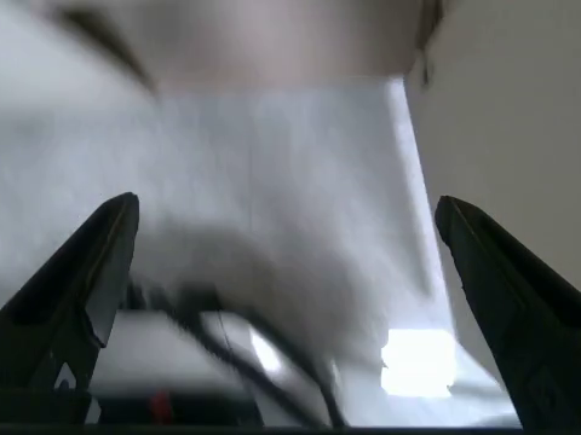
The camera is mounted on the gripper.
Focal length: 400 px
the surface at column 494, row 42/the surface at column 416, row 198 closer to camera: The surface at column 494, row 42.
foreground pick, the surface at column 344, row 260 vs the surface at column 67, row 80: The surface at column 67, row 80.
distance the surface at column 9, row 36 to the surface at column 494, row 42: 0.408 m.
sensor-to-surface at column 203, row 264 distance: 0.740 m.
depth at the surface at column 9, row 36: 0.346 m.
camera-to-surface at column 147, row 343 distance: 0.507 m.
